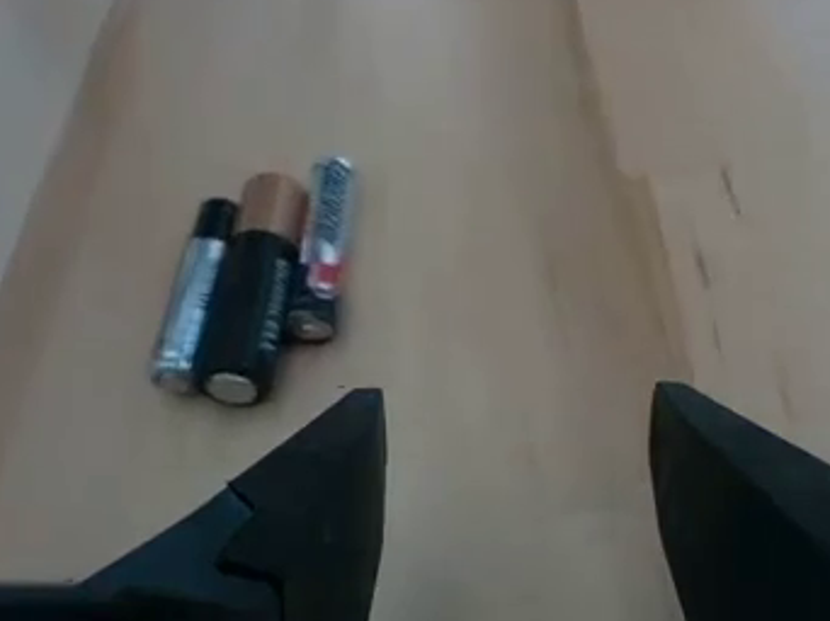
Q1. Can you tell how far the AA battery at pixel <246, 316> is from the camera?
A1. 5.7 inches

Q2. How much do the fingers need to go left or right to get in line with the AA battery at pixel <246, 316>?
A2. left: 1.7 inches

